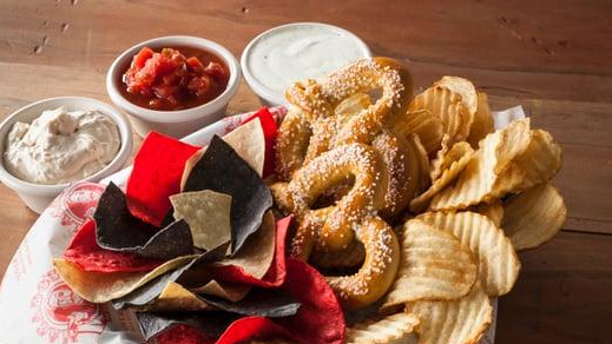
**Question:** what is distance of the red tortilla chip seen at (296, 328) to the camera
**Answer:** 588 mm

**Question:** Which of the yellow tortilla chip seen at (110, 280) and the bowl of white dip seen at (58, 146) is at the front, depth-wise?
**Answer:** The yellow tortilla chip

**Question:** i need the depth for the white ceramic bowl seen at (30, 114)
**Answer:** 731 mm

